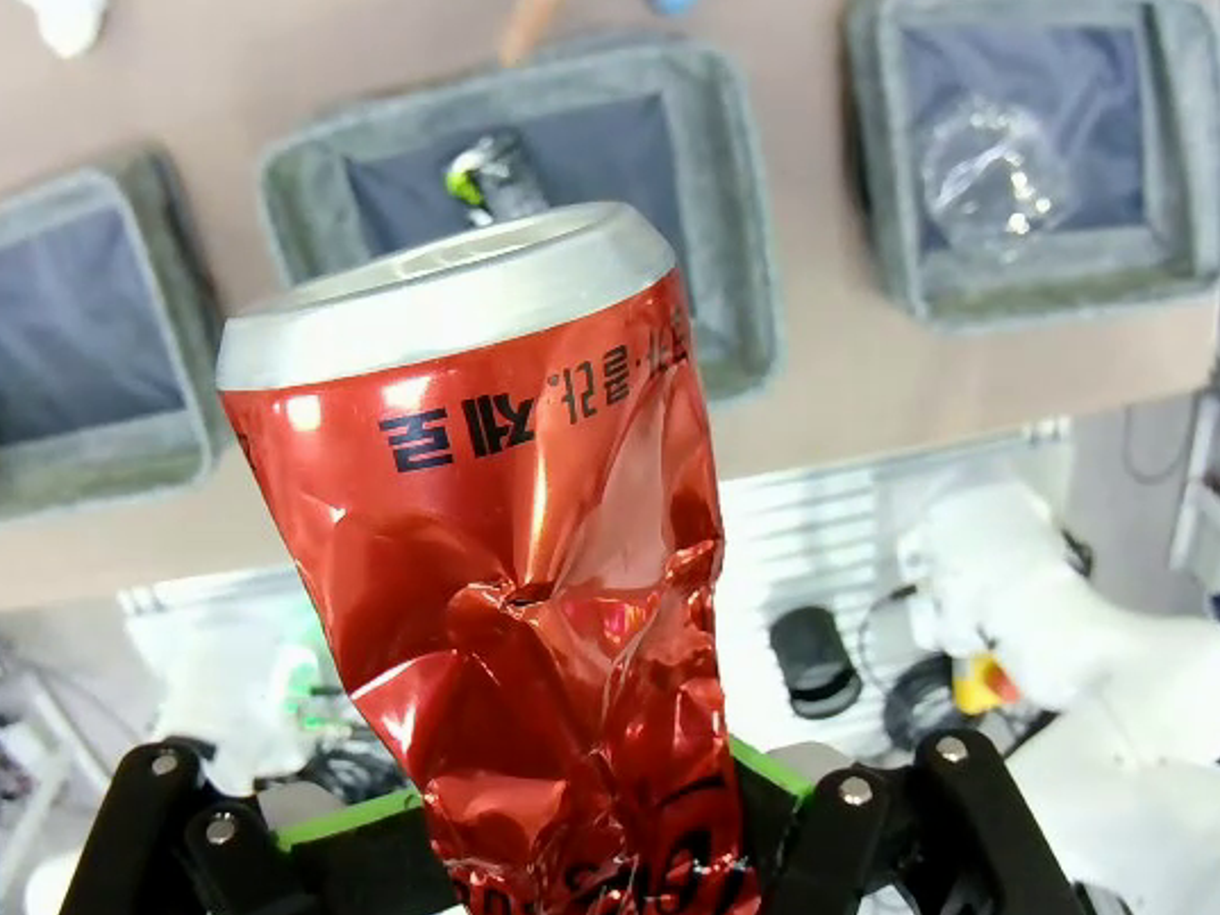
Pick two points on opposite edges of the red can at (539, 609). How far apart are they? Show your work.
True size ≈ 5.1 cm
Endpoints: (336, 661), (718, 565)
Size in the image = √((718 - 336)² + (661 - 565)²) = 394 px
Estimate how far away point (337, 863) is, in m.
0.104
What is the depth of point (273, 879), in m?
0.088
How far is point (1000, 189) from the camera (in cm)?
48.3
